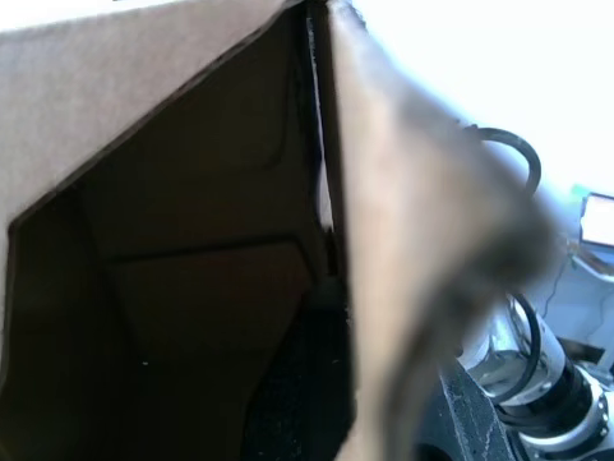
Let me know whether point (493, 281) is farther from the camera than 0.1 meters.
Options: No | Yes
No
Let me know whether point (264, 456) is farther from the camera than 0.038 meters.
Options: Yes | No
Yes
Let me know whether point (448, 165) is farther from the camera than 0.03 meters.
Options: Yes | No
Yes
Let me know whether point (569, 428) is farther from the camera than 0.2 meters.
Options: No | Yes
Yes
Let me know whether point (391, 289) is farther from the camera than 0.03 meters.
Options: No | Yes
Yes
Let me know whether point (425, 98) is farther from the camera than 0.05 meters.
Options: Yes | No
Yes
